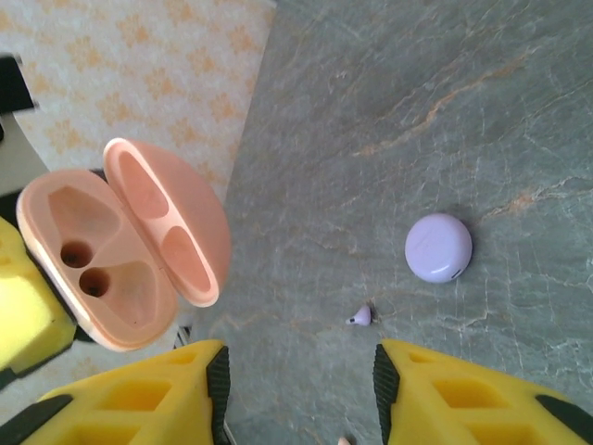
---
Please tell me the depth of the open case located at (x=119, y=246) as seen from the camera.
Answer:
about 9.1 centimetres
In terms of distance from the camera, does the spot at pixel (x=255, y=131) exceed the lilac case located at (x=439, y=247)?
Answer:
yes
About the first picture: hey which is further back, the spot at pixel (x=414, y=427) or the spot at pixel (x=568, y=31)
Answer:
the spot at pixel (x=568, y=31)
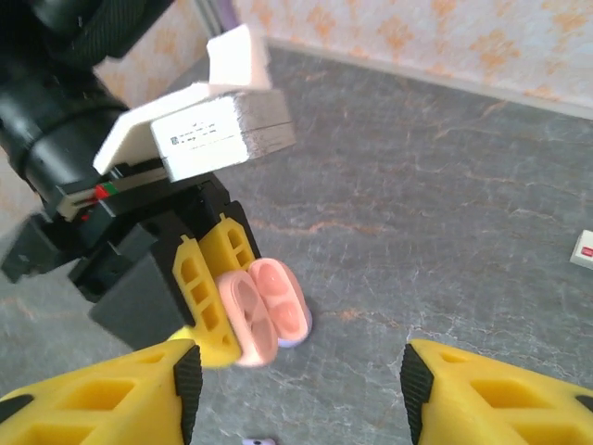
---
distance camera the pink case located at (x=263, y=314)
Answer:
about 18.1 centimetres
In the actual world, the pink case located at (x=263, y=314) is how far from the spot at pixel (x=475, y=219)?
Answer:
about 29.3 centimetres
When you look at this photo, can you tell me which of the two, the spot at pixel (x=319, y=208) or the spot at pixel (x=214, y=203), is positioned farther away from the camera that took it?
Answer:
the spot at pixel (x=319, y=208)
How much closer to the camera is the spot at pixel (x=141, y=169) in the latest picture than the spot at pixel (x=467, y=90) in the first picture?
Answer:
12.0 centimetres
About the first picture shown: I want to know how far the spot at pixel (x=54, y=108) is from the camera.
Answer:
about 59.9 centimetres
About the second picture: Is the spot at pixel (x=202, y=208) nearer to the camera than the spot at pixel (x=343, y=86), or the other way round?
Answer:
the spot at pixel (x=202, y=208)
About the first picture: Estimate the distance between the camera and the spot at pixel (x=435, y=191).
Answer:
about 28.3 centimetres
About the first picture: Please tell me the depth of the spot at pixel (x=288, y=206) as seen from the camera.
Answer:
about 47.6 centimetres
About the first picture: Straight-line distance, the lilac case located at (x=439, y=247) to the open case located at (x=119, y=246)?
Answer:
about 21.0 centimetres
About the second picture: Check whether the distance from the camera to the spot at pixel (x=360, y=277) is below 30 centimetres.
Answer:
no
